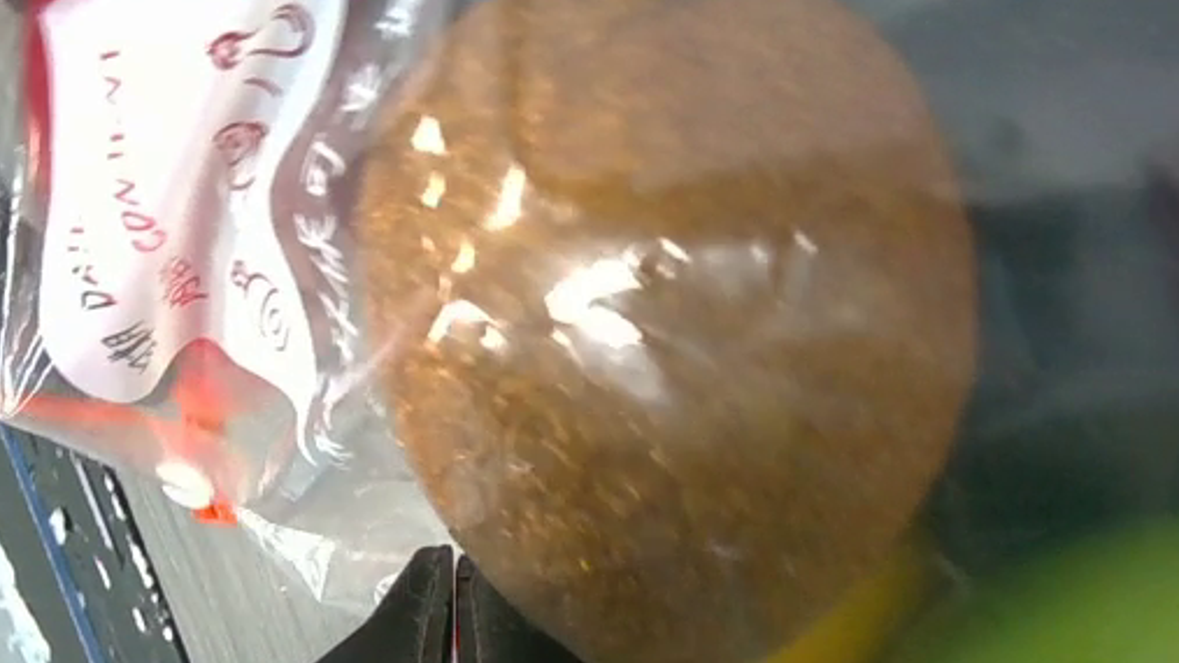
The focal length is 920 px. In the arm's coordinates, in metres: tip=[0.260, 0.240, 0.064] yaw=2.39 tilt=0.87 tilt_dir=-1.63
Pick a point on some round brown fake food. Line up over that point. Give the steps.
Round brown fake food: pixel (668, 252)
Going straight down, the gripper lands at: (617, 493)
Offset right in the image ≈ 0.044 m
Offset up in the image ≈ 0.051 m
Image right, in the arm's axes = (cos(yaw), sin(yaw)) = (cos(2.39), sin(2.39)) = (-0.731, 0.683)
Image up, in the arm's axes = (-sin(yaw), cos(yaw)) = (-0.683, -0.731)
Move = offset right × image right + offset up × image up = 0.044 × (-0.731, 0.683) + 0.051 × (-0.683, -0.731) = (-0.067, -0.007) m
Goal = tip + move = (0.260, 0.240) + (-0.067, -0.007) = (0.193, 0.233) m
Distance to move = √((-0.067)² + (-0.007)²) = 0.067 m
Lined up already (within 0.02 m)? 0.067 ≥ 0.02, so no
